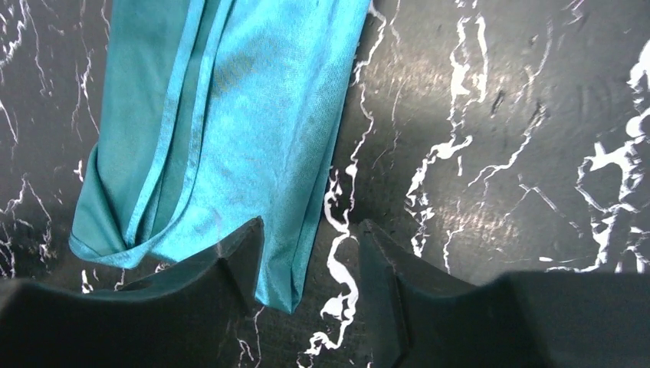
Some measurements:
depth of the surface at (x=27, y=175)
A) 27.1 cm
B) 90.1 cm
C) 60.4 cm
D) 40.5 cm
A
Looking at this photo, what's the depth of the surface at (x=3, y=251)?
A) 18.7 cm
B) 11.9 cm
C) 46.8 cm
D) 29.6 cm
D
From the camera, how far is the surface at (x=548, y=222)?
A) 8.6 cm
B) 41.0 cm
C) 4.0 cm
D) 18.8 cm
D
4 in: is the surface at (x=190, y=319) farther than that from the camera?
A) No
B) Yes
A
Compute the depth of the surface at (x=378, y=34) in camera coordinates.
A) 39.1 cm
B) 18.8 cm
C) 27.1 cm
B
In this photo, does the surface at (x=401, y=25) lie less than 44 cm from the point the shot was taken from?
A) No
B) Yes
B
